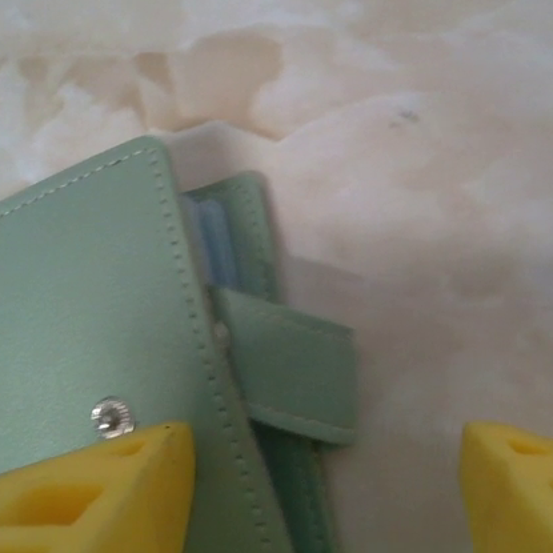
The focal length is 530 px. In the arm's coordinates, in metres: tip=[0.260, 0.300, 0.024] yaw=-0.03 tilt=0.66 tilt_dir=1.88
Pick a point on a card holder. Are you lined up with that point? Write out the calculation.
Card holder: pixel (71, 300)
Going straight down, the gripper lands at: (339, 437)
Offset right in the picture ≈ -0.053 m
Offset up in the picture ≈ 0.027 m
Picture right, in the arm's axes = (cos(yaw), sin(yaw)) = (cos(-0.03), sin(-0.03)) = (1.000, -0.030)
Picture up, in the arm's axes = (-sin(yaw), cos(yaw)) = (0.030, 1.000)
Move = offset right * picture right + offset up * picture up = -0.053 * (1.000, -0.030) + 0.027 * (0.030, 1.000) = (-0.052, 0.029) m
Target = tip + move = (0.260, 0.300) + (-0.052, 0.029) = (0.208, 0.329) m
Length of the move = sqrt((-0.052)^2 + 0.029^2) = 0.060 m
Lined up (within 0.02 m)? 0.060 >= 0.02, so no
